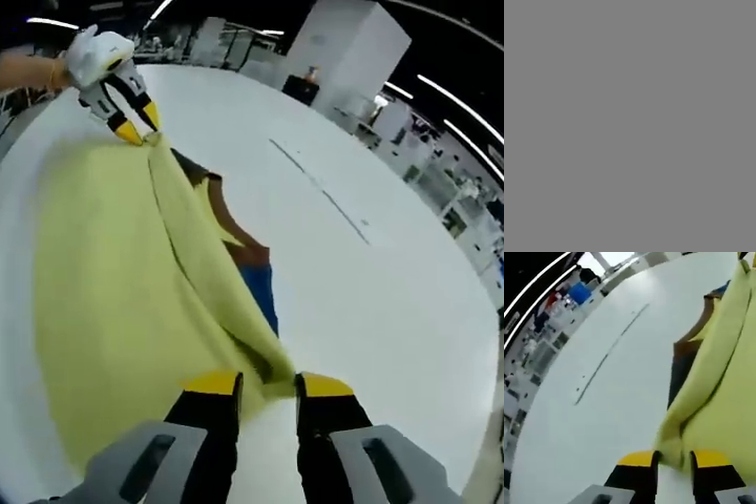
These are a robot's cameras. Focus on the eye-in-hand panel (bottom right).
depth reading for the point at (702, 416) = 12.5 cm
distance between the point at (707, 393) and the white table at pixel (578, 433) = 22.1 cm
the point at (684, 465)/the point at (563, 448) closer to camera = the point at (684, 465)
depth order the point at (638, 267) vs the white table at pixel (578, 433) - farther = the point at (638, 267)
the point at (559, 490) depth from viewpoint = 21.8 cm
the point at (563, 448)–the point at (702, 416) distance = 26.9 cm
depth at the point at (648, 308) = 34.1 cm
depth reading for the point at (707, 393) = 13.0 cm
